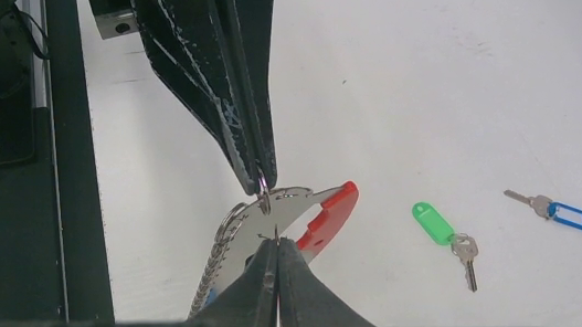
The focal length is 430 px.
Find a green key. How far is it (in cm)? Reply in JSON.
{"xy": [431, 221], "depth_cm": 40.4}
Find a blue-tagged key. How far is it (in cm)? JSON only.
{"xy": [549, 210], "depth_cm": 42.7}
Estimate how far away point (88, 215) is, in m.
0.37
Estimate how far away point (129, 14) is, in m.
0.18
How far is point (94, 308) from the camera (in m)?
0.34
